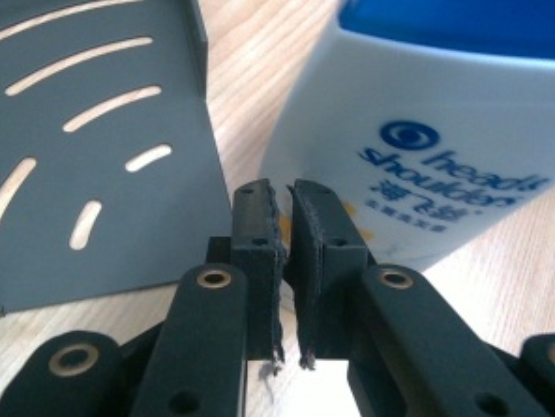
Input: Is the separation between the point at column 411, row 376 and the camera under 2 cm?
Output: no
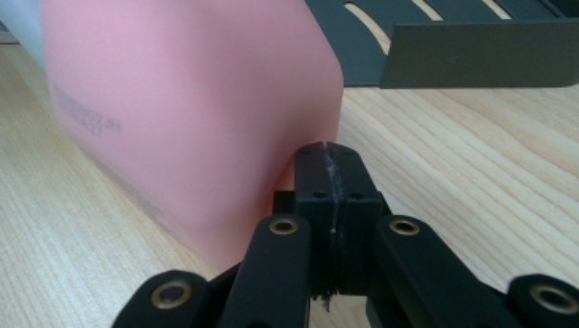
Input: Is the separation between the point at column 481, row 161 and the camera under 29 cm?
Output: yes
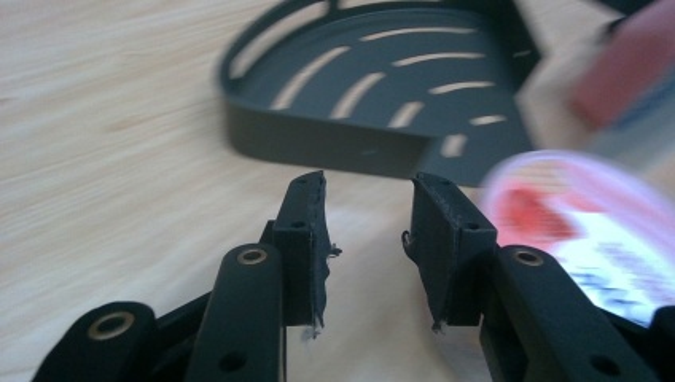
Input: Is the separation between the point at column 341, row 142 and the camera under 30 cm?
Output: yes
